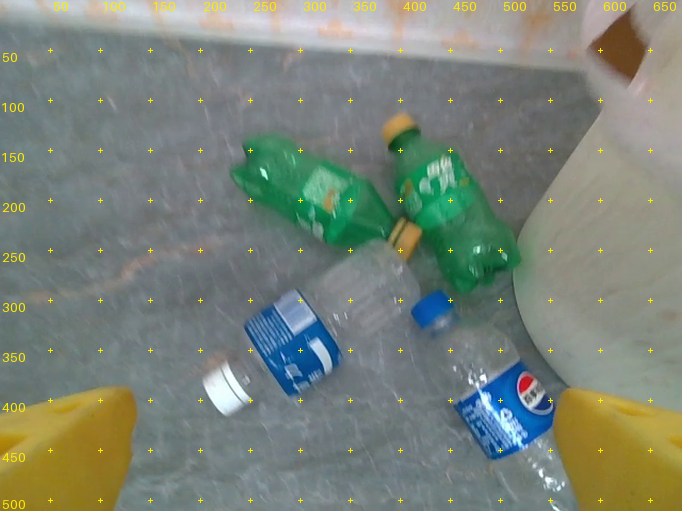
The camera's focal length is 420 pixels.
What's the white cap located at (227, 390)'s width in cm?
2.0
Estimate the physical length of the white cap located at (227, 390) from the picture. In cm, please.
3.2
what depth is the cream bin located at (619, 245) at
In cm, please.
19.8
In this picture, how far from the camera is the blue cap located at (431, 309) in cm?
30.3
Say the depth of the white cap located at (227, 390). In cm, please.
27.5
